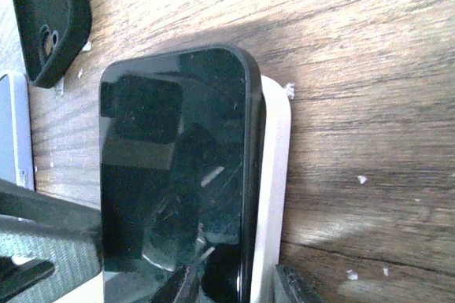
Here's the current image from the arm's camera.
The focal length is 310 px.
Input: Does the phone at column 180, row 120 have to move farther from or closer to the camera to get to the black case at column 53, row 12?
Output: Farther.
Input: On the screen, to get to the black case at column 53, row 12, which vertical direction does the phone need to take?
Output: Up.
Input: The phone stays put; if you carried the black case at column 53, row 12 there, would you move it right or left across the image?
Output: Right.
